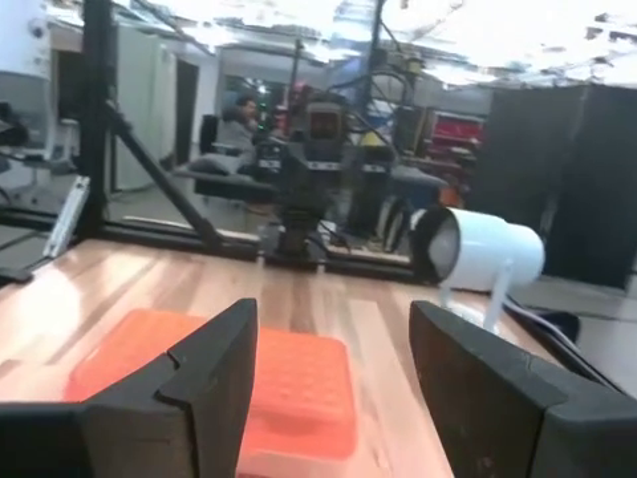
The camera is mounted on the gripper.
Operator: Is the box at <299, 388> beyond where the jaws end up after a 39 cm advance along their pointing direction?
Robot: No.
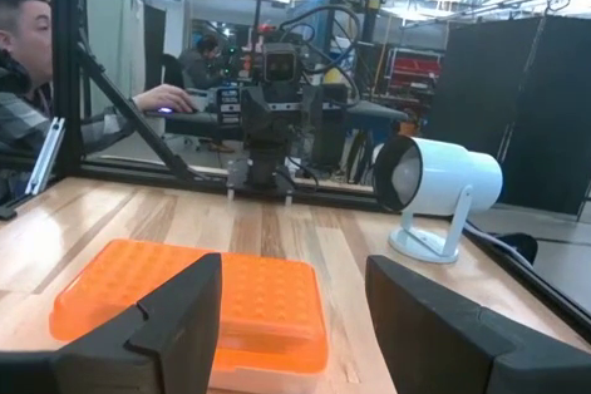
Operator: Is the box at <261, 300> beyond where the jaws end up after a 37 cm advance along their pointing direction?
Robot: No.
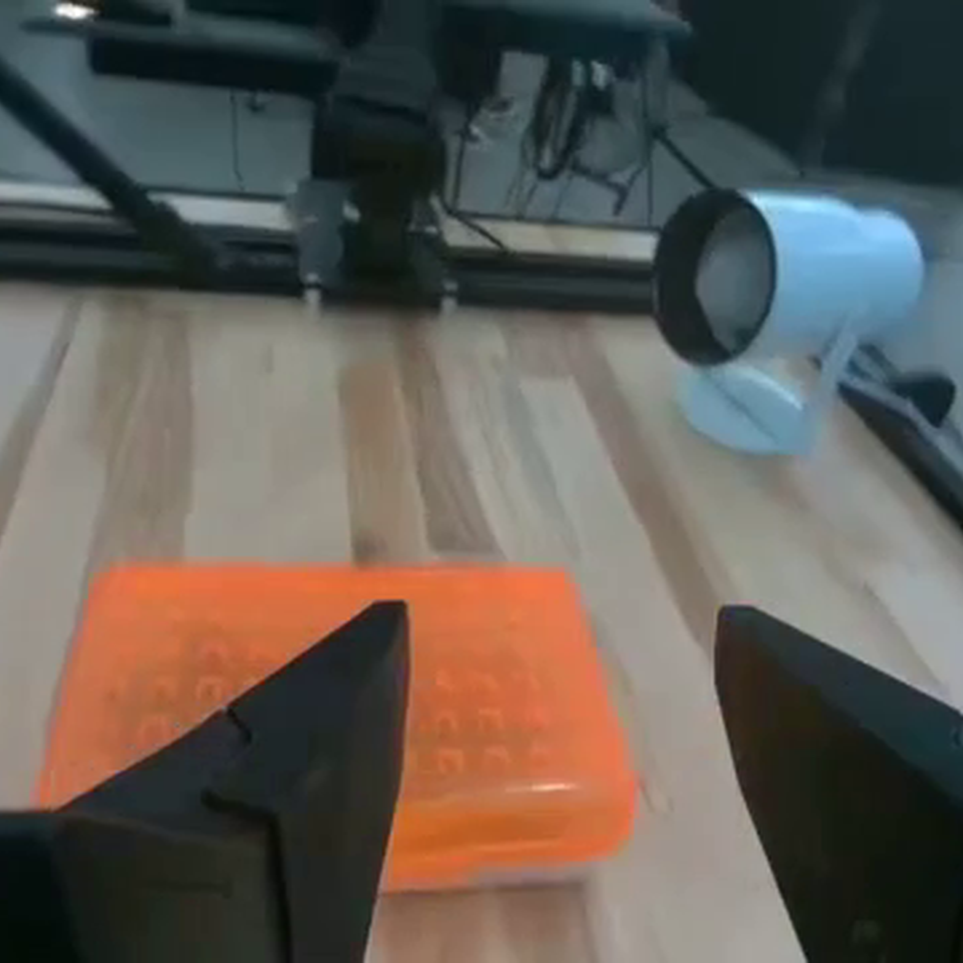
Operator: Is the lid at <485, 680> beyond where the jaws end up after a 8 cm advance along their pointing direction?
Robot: Yes.
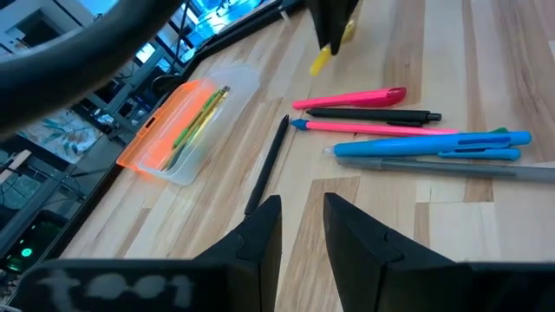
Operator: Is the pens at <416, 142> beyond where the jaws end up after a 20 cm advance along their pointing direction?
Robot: No.
